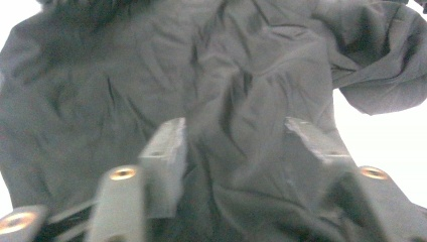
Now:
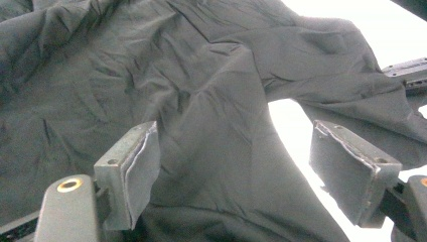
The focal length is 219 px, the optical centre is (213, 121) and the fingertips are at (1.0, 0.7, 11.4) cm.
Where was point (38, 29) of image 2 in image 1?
out of view
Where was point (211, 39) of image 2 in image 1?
[272, 22]
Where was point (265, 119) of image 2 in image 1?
[329, 112]
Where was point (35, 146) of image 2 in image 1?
[100, 104]
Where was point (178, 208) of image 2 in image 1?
[246, 192]
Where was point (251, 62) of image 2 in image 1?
[322, 50]
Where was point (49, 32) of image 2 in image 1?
out of view
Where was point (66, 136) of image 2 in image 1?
[131, 99]
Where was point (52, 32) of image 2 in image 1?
out of view
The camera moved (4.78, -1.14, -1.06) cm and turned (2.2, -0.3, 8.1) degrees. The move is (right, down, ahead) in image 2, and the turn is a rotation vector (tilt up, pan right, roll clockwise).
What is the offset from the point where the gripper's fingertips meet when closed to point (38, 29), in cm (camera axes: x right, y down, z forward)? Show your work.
Same point in image 1: out of view, so can't triangulate
Depth ≈ 14.5 cm
Right of the camera = (x − centre x) × depth ÷ focal length = (38 − 213) × 14.5 ÷ 219 = -11.6 cm
Down from the camera = (y − centre y) × depth ÷ focal length = (29 − 121) × 14.5 ÷ 219 = -6.1 cm
Offset = (right, down, depth) − fingertips = (-11.6, -6.1, 14.5) − (1.0, 0.7, 11.4) = (-12.6, -6.8, 3.1) cm
Is that point where the fingertips would close? no
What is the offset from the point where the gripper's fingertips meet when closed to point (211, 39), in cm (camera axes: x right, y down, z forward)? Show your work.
Same point in image 1: (272, 22)
Lens distortion: small
With the camera's turn undone = (272, 22) rotated by (-2.2, 0.3, -8.1) degrees = (258, 25)
Disparity in x = 258 − 211 = 47 px
Pixels from centre = 258 − 213 = 45 px
Depth = (focal length × move right − pixels from centre × move ahead) ÷ disparity = (219 × 4.78 − 45 × (-1.06)) ÷ 47 = (1046.82 − (-47.7)) ÷ 47 = 1094.52 ÷ 47 = 23.3 cm
Right of the camera = (x − centre x) × depth ÷ focal length = (211 − 213) × 23.3 ÷ 219 = -0.2 cm
Down from the camera = (y − centre y) × depth ÷ focal length = (39 − 121) × 23.3 ÷ 219 = -8.7 cm
Offset = (right, down, depth) − fingertips = (-0.2, -8.7, 23.3) − (1.0, 0.7, 11.4) = (-1.2, -9.4, 11.9) cm
Is that point where the fingertips would close? no
